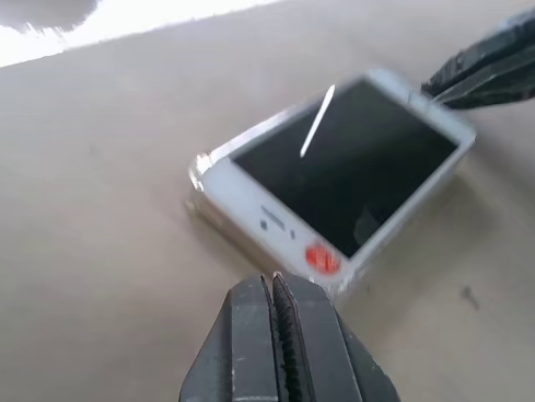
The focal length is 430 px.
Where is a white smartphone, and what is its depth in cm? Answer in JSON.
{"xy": [267, 196], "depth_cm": 14.3}
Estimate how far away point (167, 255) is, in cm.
12.8
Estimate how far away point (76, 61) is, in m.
0.169
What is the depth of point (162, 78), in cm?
17.8
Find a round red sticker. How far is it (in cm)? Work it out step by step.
Location: (328, 264)
Opposite edges: (308, 249), (338, 271)
Apparent size = √((338 − 308)² + (271 − 249)²) = 37 px
Actual size ≈ 1.1 cm
Distance = focal length × actual size ÷ apparent size = 430 × 1.1 ÷ 37 = 12.8 cm
